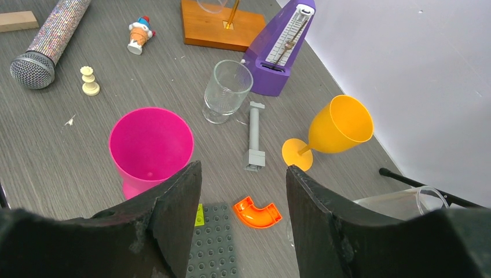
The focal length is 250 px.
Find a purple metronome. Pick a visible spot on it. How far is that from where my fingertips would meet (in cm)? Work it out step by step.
Where the fingertips would meet: pixel (241, 168), depth ≈ 14.9 cm
Purple metronome: pixel (271, 52), depth ≈ 49.2 cm
Ahead = object depth - fingertip depth = 49.2 - 14.9 = 34.3 cm
Right of the fingertips ≈ 5.2 cm
Down from the fingertips ≈ -18.9 cm
Straight-line distance = √(ahead² + right² + down²) = √(34.3² + 5.2² + (-18.9)²) = 39.5 cm
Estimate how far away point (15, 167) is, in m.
0.342
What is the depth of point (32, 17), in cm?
42.6
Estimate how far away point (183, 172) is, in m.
0.123
